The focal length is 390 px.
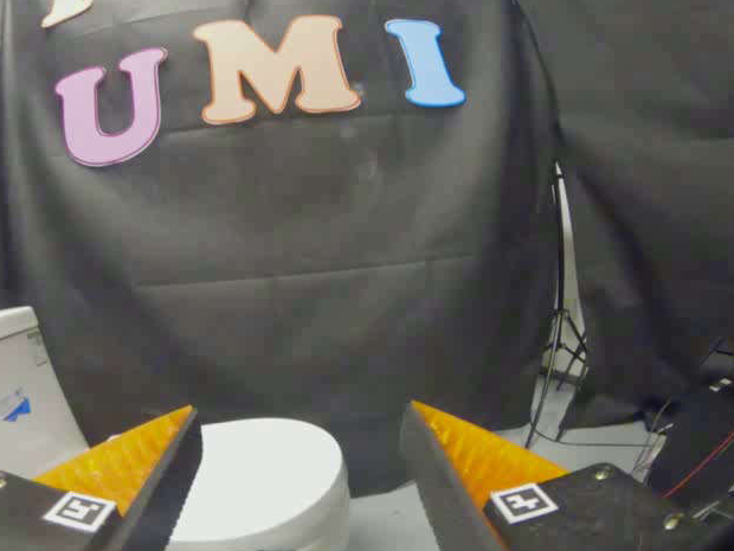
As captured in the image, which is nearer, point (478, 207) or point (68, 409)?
point (68, 409)

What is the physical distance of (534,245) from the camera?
3.033 ft

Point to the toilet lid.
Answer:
(259,482)

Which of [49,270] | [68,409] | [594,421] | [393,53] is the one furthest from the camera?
[594,421]

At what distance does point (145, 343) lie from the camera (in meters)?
0.75

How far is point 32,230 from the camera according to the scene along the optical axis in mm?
662

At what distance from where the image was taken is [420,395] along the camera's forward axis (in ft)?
2.89

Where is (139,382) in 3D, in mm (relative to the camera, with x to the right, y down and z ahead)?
(-515, 291, 755)

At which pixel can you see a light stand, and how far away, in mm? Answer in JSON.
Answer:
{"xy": [562, 346], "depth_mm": 1012}

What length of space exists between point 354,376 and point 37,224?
2.830ft

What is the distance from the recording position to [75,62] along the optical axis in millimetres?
642

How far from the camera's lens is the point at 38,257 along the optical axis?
672 millimetres

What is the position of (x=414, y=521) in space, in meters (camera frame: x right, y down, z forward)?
(0.138, 0.639, 0.713)

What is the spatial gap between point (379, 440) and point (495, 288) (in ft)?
1.63

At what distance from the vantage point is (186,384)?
2.557ft

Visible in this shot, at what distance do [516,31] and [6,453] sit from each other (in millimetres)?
1536

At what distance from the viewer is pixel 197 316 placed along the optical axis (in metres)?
0.77

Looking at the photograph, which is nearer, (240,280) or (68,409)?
(68,409)

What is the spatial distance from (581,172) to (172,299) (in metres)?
1.06
